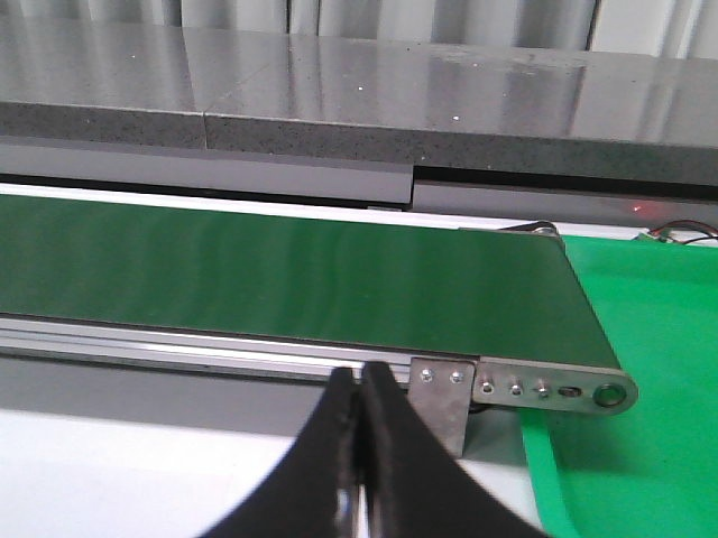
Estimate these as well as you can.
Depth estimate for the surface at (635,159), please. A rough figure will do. 552 mm.
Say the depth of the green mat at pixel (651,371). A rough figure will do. 387 mm.
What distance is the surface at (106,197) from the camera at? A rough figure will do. 606 mm.
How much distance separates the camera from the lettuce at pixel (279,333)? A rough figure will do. I don't see the lettuce anywhere in the frame.
